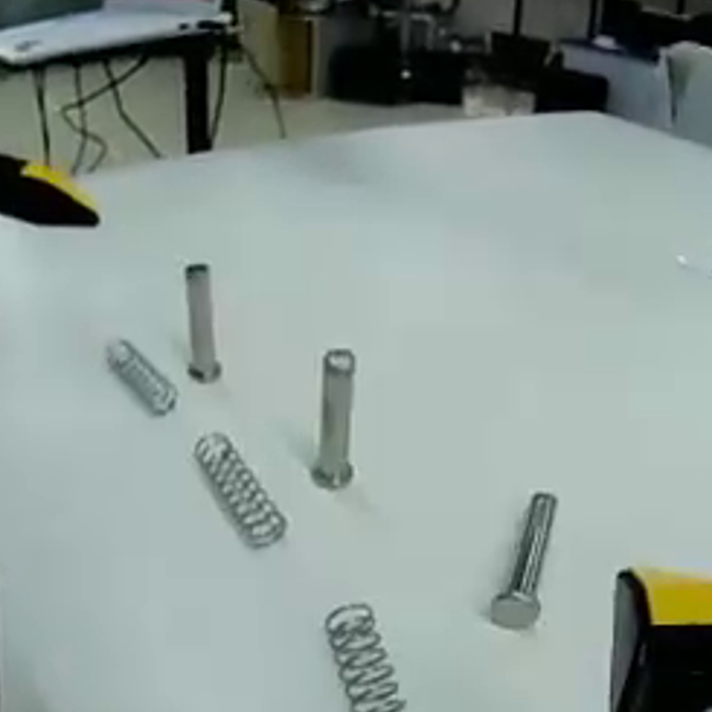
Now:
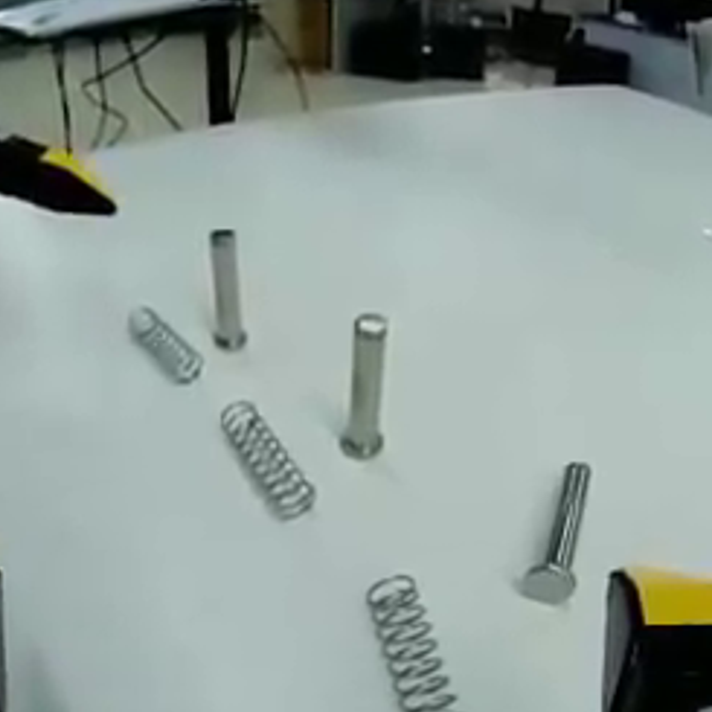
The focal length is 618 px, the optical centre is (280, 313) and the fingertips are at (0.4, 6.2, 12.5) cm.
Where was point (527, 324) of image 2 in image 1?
[497, 353]
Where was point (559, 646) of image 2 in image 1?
[524, 670]
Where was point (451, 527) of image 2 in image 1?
[420, 556]
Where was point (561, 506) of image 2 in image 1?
[526, 534]
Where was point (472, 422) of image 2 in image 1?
[440, 452]
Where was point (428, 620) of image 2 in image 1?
[384, 646]
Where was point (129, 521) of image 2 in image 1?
[106, 547]
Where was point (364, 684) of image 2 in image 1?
[326, 708]
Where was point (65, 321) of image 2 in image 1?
[43, 350]
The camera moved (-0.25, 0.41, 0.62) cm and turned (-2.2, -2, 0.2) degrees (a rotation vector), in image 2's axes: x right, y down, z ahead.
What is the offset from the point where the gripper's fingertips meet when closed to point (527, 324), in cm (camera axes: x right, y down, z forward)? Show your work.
Match in image 1: (497, 353)
Lens distortion: small
With the camera's turn undone = (497, 353) rotated by (2.2, 2, -0.2) degrees = (521, 329)
Disparity in x = 521 - 527 = -6 px, too small to triangulate
Estimated depth: about 31.2 cm
Right of the camera: about 13.2 cm
Down from the camera: about 0.5 cm
From the fingertips = (right, down, depth) - fingertips = (13.2, 0.5, 31.2) - (0.4, 6.2, 12.5) = (12.8, -5.7, 18.7) cm
Between the fingers? no
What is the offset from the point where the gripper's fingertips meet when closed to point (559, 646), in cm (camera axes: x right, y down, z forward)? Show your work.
Match in image 1: (524, 670)
Lens distortion: too large to triangulate
Estimated depth: about 15.4 cm
Right of the camera: about 8.5 cm
Down from the camera: about 10.1 cm
From the fingertips = (right, down, depth) - fingertips = (8.5, 10.1, 15.4) - (0.4, 6.2, 12.5) = (8.1, 3.9, 2.9) cm
Between the fingers? no
